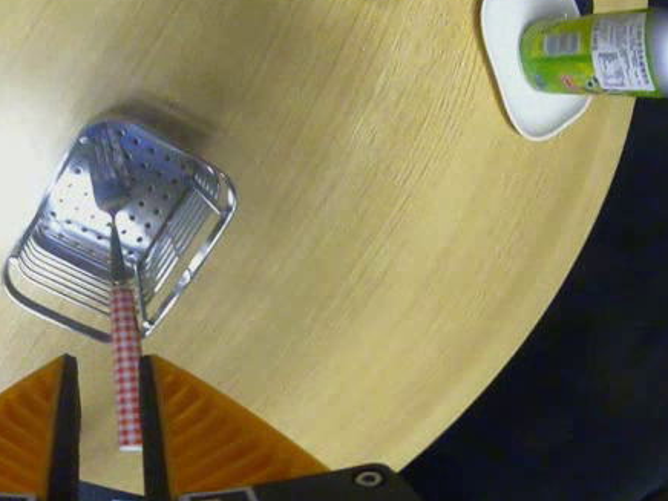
Depth check: is point (54, 452) in front of point (435, 405) from the camera's point of view? True or false?
True

How far from the small white dish @ (509, 17) is the round light wooden tabletop @ (34, 28)?
32.6cm

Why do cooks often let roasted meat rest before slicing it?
Resting helps the meat keep more of its juices when it is cut.

The round light wooden tabletop @ (34, 28) closer than the small white dish @ (509, 17)? True or false?
True

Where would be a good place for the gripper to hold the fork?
By its checkered handle

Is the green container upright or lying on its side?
Lying on its side

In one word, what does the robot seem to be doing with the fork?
Grasping

